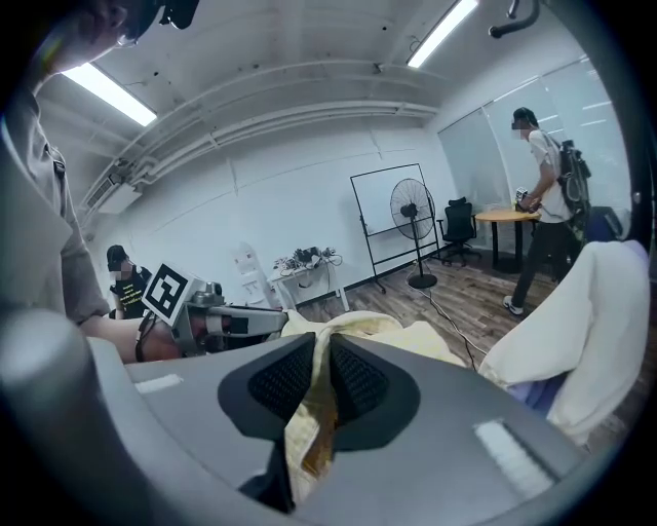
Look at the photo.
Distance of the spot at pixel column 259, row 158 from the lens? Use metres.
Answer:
2.047
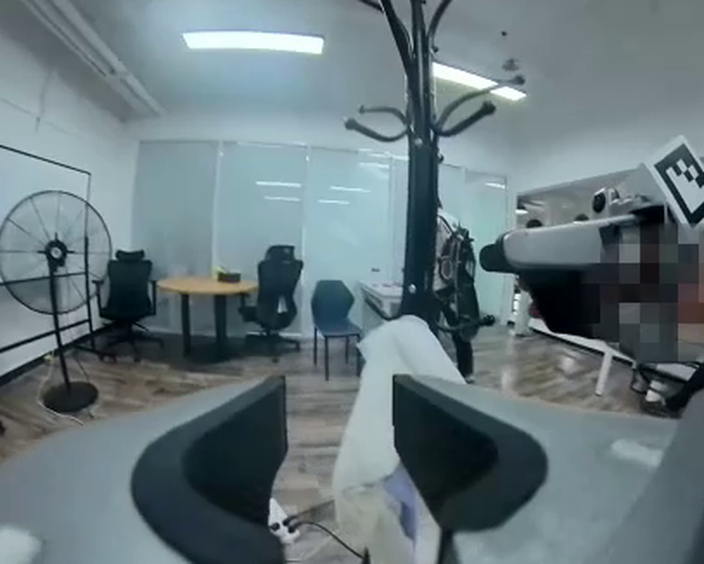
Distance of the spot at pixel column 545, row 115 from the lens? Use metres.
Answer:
2.742
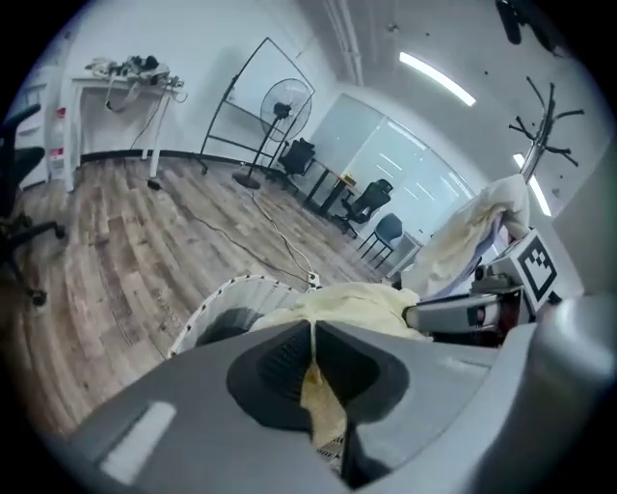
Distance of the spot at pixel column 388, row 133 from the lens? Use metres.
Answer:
2.156
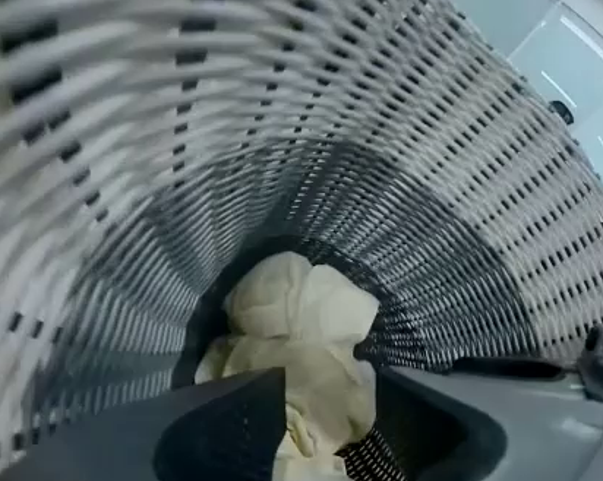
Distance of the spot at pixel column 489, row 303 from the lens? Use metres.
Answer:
0.196
